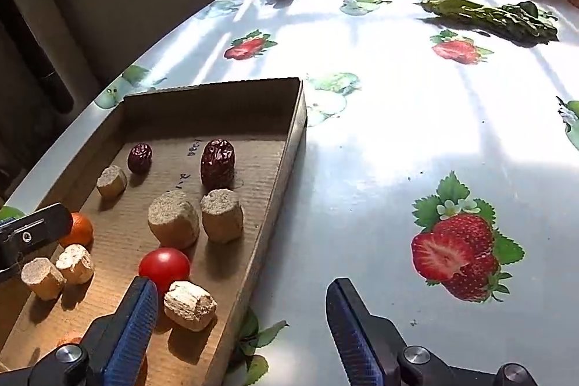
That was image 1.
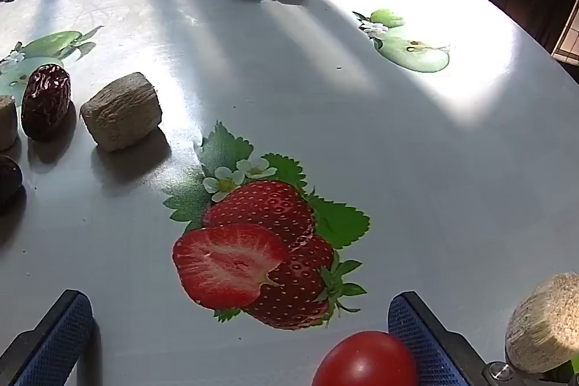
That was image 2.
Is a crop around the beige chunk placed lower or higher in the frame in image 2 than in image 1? higher
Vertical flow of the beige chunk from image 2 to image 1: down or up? down
